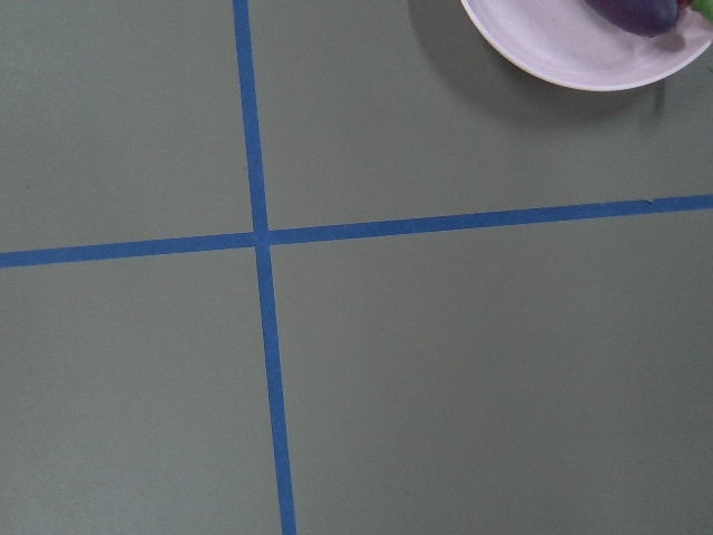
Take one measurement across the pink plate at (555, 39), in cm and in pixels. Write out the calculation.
Real span: about 13.8 cm
Opposite edges: (484, 35), (698, 56)
Apparent span = sqrt((698 - 484)^2 + (56 - 35)^2) = 215 px
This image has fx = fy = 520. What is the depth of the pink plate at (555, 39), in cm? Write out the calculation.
Depth = focal length * real span / apparent span = 520 * 13.8 / 215 = 33.4 cm
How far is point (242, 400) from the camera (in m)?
0.355
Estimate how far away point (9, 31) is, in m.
0.339
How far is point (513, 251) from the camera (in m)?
0.356
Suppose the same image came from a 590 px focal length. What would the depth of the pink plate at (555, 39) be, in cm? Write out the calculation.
Depth = focal length * real span / apparent span = 590 * 13.8 / 215 = 37.9 cm
